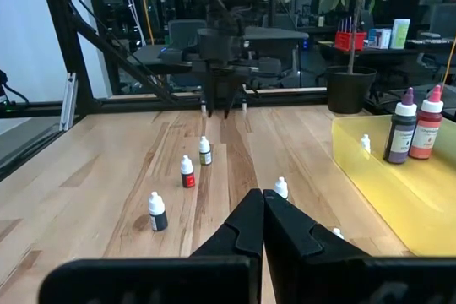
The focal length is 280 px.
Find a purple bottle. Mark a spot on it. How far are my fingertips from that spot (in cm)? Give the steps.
Where the fingertips would meet: at (262, 200), depth ~ 10.9 cm
Purple bottle: at (404, 117), depth ~ 41.8 cm
Forward = object depth - fingertip depth = 41.8 - 10.9 = 30.9 cm
Right of the fingertips ~ 24.8 cm
Down from the fingertips ~ -7.3 cm
Total distance = sqrt(forward**2 + right**2 + down**2) = sqrt(30.9**2 + 24.8**2 + (-7.3)**2) = 40.3 cm
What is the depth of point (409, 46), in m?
2.107
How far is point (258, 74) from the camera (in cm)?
41.4
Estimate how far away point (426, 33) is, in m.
2.441
